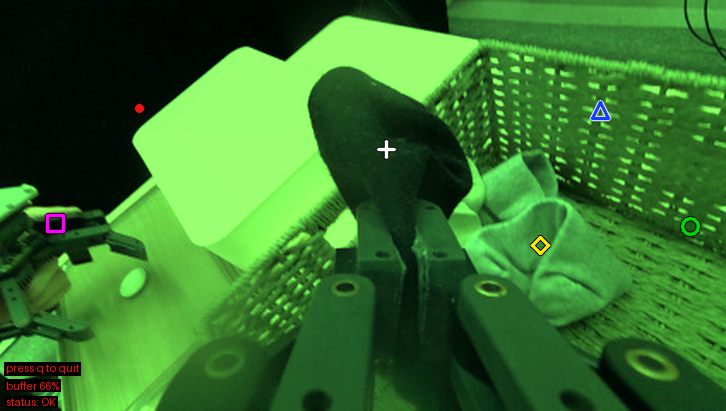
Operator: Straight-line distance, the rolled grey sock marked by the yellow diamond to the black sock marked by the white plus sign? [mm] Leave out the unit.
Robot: 151
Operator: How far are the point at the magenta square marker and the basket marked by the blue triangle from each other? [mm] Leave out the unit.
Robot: 466
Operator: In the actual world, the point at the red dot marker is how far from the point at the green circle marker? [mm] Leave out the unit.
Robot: 1399
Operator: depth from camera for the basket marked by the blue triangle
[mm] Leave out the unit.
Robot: 224
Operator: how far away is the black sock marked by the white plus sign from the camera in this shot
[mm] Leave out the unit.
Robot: 104
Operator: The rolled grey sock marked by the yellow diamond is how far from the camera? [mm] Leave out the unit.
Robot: 214
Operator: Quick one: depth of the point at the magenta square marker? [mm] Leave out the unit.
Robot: 356
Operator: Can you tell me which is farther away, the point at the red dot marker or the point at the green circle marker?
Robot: point at the red dot marker
